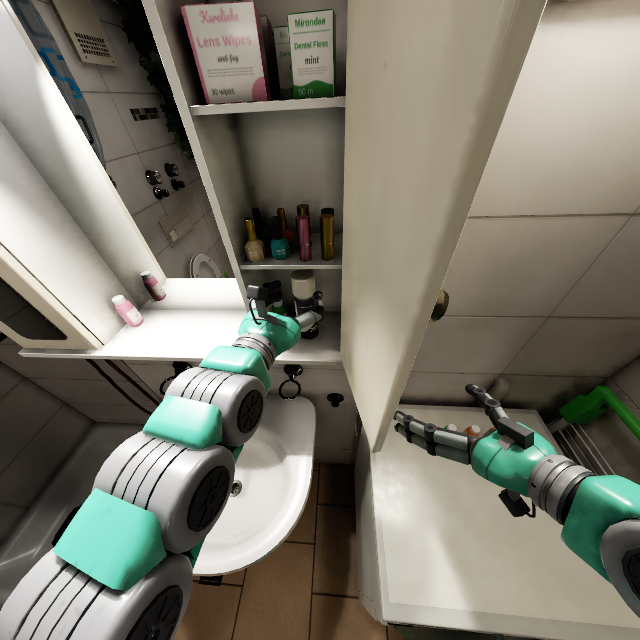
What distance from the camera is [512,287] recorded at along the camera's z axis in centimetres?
54.7

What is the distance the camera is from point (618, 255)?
1.576ft

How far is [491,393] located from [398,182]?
2.958 feet

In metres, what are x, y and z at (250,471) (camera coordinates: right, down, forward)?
(-0.254, 0.555, 0.866)

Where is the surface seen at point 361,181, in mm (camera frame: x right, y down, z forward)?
(40, -133, 227)

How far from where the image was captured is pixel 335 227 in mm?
473

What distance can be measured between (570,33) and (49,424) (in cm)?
220.5

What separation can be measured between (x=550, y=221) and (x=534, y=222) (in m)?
0.027

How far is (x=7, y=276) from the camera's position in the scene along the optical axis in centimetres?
42.0

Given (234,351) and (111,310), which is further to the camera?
(111,310)

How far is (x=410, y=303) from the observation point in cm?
17.3

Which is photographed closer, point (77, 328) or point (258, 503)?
point (77, 328)

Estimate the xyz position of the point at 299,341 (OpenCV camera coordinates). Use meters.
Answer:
(-0.048, 0.050, 0.552)

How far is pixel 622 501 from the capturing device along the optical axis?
187mm

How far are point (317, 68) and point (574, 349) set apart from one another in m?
0.908

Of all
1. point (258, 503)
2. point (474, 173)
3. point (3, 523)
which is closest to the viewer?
point (474, 173)

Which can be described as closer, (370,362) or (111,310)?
(370,362)

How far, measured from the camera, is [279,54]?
275 millimetres

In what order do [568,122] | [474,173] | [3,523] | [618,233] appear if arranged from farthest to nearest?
[3,523] > [618,233] > [568,122] > [474,173]

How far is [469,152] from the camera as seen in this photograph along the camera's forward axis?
0.105 metres

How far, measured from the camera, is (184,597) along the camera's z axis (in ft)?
0.592

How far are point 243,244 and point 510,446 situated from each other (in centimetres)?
46.8

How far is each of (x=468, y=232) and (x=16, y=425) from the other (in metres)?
1.991
